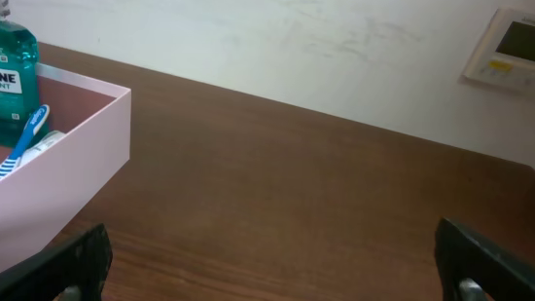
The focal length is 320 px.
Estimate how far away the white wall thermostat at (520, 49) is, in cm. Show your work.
Real size: about 12.7 cm
Endpoints: (511, 89), (529, 14)
Size in the image = sqrt((529 - 511)^2 + (89 - 14)^2) = 77 px
Depth = focal length * real size / size in the image = 320 * 12.7 / 77 = 52.8 cm
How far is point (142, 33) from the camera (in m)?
0.594
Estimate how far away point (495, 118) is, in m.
0.601
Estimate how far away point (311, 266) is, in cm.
30.1
